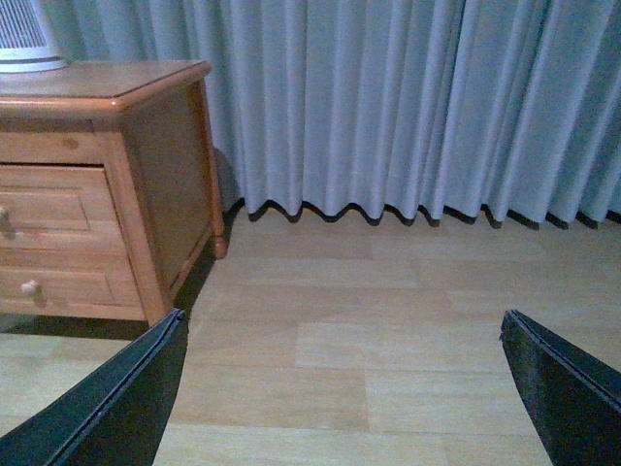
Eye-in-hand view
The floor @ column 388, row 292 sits 38in from the camera.
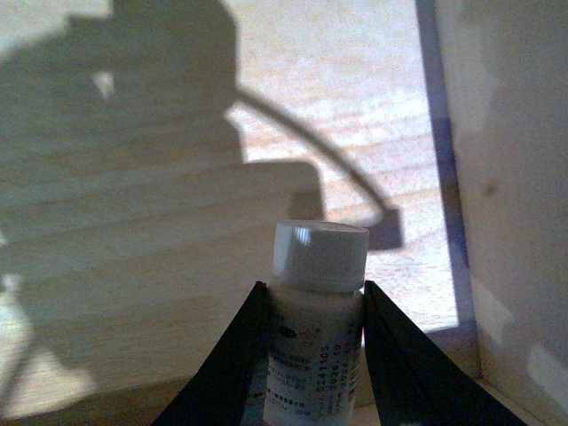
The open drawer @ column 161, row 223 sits 6in from the camera.
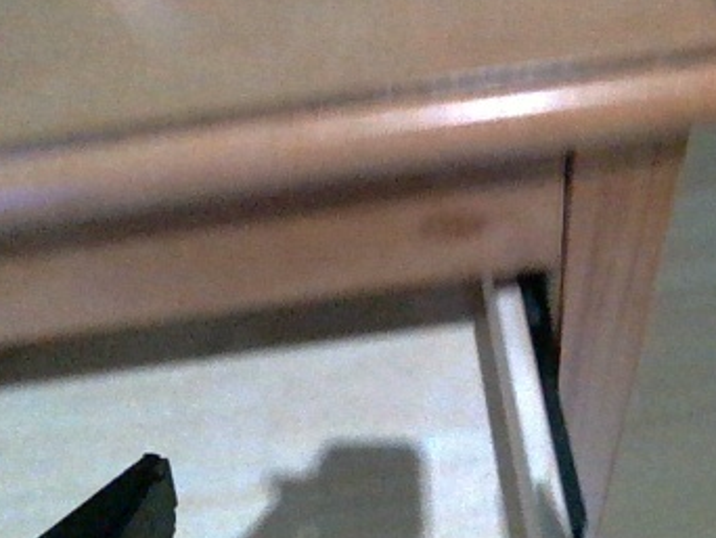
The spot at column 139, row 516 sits 4in from the camera.
